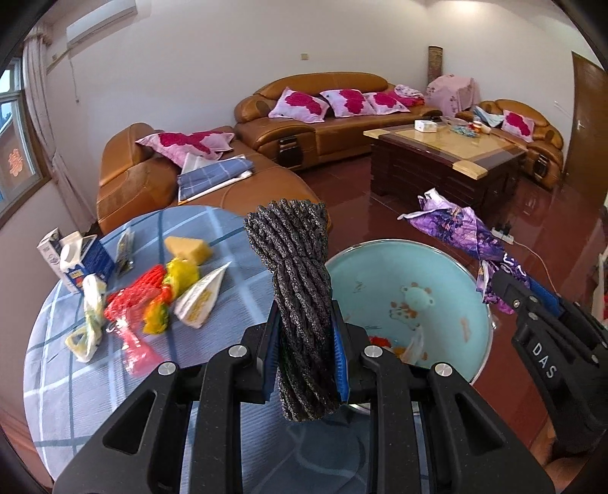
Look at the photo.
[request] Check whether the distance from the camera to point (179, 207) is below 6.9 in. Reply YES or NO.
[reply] NO.
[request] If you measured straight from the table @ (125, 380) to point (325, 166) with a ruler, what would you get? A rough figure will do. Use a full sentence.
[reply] Measured point to point, the table @ (125, 380) and point (325, 166) are 82 in apart.
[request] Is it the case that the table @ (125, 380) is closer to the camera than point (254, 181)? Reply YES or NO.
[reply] YES.
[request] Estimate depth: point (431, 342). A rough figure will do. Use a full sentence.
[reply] Measured from the camera, point (431, 342) is 12 in away.
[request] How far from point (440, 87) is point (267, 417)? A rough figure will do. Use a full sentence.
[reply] The real-world distance between point (267, 417) and point (440, 87) is approximately 158 in.
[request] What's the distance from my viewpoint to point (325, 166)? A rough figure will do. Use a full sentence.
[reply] The distance between the lens and point (325, 166) is 79 in.
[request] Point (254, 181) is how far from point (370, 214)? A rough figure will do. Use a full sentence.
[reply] Point (370, 214) and point (254, 181) sit about 30 in from each other.
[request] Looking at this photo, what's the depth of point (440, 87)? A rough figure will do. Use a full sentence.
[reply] The estimated depth of point (440, 87) from the camera is 96 in.
